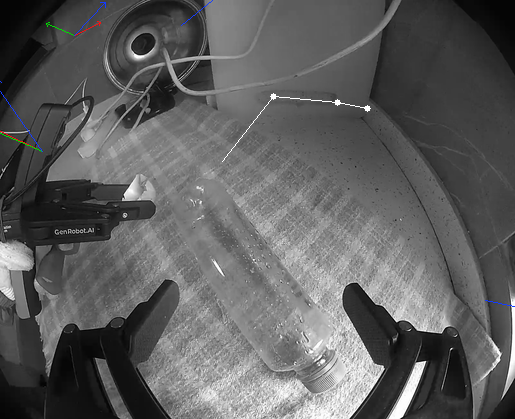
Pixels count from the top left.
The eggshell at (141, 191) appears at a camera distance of 18.5 centimetres.
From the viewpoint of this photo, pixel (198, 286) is 16.1 centimetres away.
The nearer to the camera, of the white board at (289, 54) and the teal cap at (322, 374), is the teal cap.
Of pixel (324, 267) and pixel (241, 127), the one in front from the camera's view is pixel (324, 267).
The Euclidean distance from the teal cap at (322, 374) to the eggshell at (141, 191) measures 22.9 centimetres.
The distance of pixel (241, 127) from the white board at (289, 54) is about 13.7 centimetres.
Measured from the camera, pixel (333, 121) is 29.0 centimetres away.
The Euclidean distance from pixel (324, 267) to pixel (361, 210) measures 7.8 centimetres.
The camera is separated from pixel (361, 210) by 19.1 centimetres.
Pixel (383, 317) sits 6.8 centimetres from the camera.
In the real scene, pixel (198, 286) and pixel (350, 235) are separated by 15.1 centimetres, point to point.
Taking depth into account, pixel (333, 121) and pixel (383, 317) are 31.7 centimetres apart.
